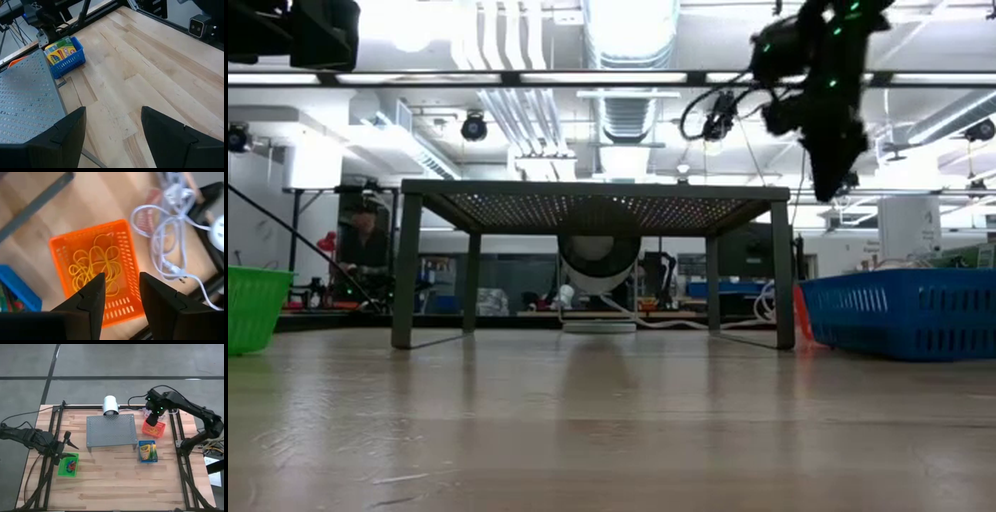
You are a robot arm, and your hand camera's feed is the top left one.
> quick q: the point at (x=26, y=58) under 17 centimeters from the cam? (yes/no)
No
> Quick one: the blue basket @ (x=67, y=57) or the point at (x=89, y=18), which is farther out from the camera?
The point at (x=89, y=18)
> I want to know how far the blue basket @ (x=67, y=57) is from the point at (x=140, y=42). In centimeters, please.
About 24 centimeters
